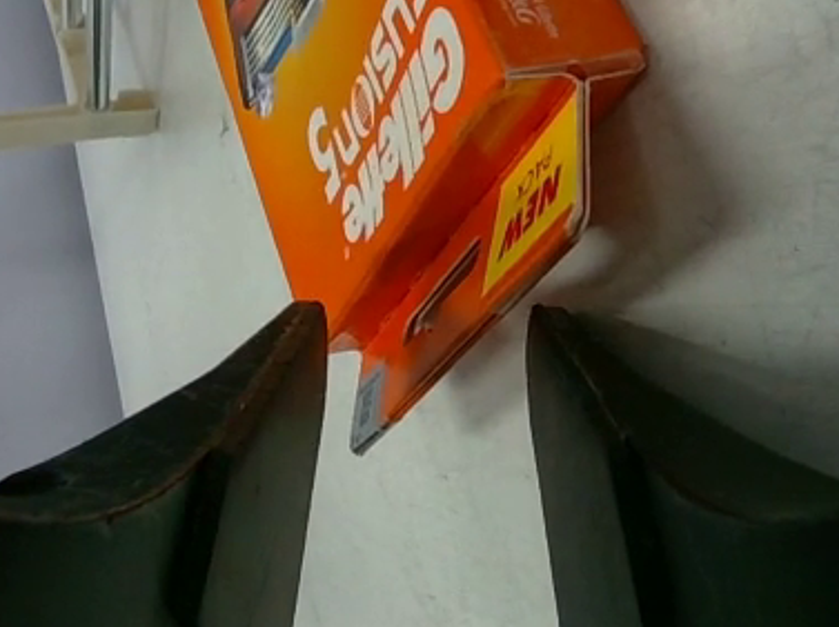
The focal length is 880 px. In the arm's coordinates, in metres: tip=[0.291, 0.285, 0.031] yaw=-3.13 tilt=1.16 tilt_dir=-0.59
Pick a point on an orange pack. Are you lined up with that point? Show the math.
Orange pack: at (421, 32)
Where the gripper would land if it went straight down: (423, 309)
Gap right in the picture ~ 0.008 m
Gap up in the picture ~ 0.048 m
Picture right, in the arm's axes = (cos(yaw), sin(yaw)) = (cos(-3.13), sin(-3.13)) = (-1.000, -0.012)
Picture up, in the arm's axes = (-sin(yaw), cos(yaw)) = (0.012, -1.000)
Move = gap right * picture right + gap up * picture up = 0.008 * (-1.000, -0.012) + 0.048 * (0.012, -1.000) = (-0.007, -0.048) m
New position = tip + move = (0.291, 0.285) + (-0.007, -0.048) = (0.284, 0.237) m
Distance to move = sqrt((-0.007)**2 + (-0.048)**2) = 0.049 m
Lined up (within 0.02 m)? 0.049 >= 0.02, so no
